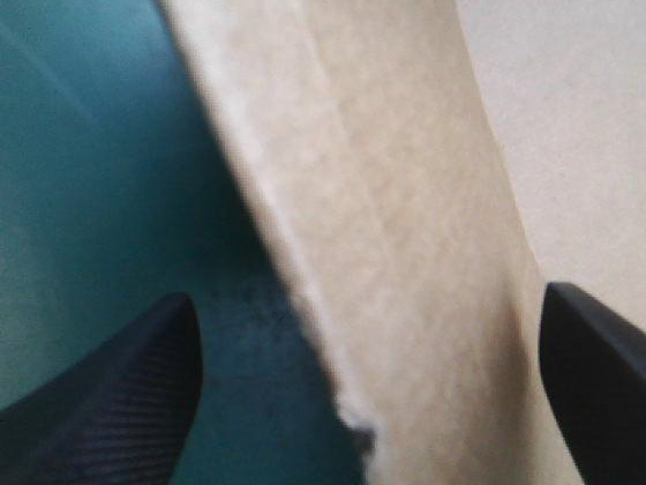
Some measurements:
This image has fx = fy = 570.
Question: Project the fingertip-to-teal-green cover at 94,162 vector onto the approach axis: how long is it?
Answer: 4.6 cm more.

Question: Give the lateral move that would center the gripper on the teal-green cover at 94,162.
Answer: Probably 7.4 cm to the left.

